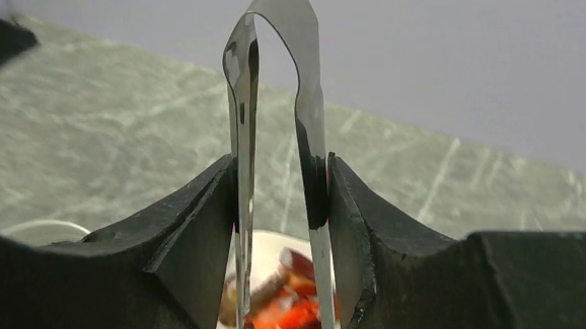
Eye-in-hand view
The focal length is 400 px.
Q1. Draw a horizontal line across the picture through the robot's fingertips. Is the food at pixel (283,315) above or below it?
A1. In the picture, the food at pixel (283,315) is below the robot's fingertips.

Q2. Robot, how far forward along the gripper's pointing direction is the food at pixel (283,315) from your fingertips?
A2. 1 cm in the pointing direction.

